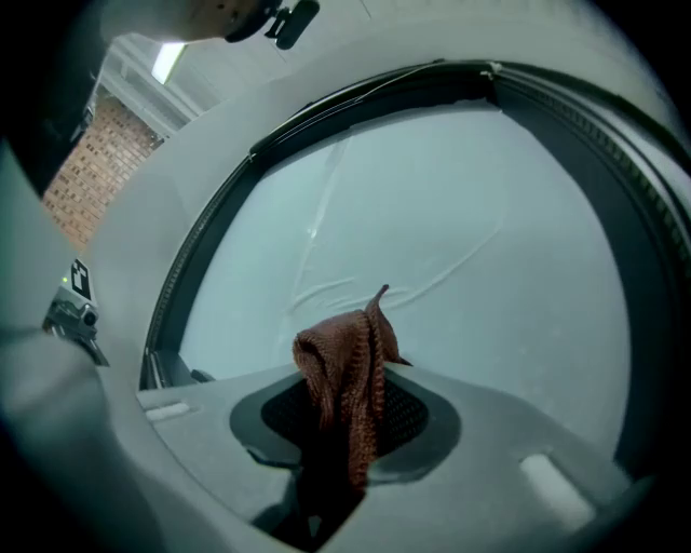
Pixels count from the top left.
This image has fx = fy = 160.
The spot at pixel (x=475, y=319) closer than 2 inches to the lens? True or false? false
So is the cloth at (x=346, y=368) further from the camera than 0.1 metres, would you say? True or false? false
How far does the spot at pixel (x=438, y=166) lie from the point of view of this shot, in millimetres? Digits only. 194
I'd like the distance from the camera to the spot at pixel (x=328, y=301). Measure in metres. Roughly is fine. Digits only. 0.18
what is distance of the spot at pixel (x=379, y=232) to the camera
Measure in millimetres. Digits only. 188
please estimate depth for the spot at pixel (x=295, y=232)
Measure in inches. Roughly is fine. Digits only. 10
